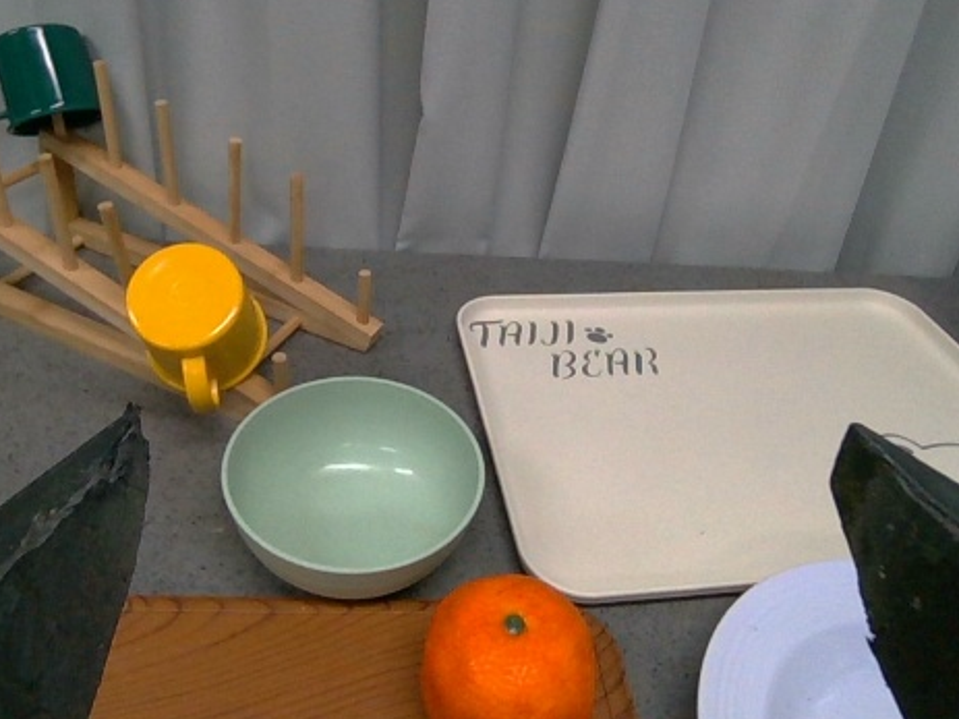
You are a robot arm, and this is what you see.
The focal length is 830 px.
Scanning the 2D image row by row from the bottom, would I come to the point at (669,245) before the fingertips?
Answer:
no
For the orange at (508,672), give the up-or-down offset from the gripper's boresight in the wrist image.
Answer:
down: 215 mm
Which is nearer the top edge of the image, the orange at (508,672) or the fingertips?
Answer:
the fingertips
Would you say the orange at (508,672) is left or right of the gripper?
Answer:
right
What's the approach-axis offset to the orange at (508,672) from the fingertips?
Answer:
122 mm
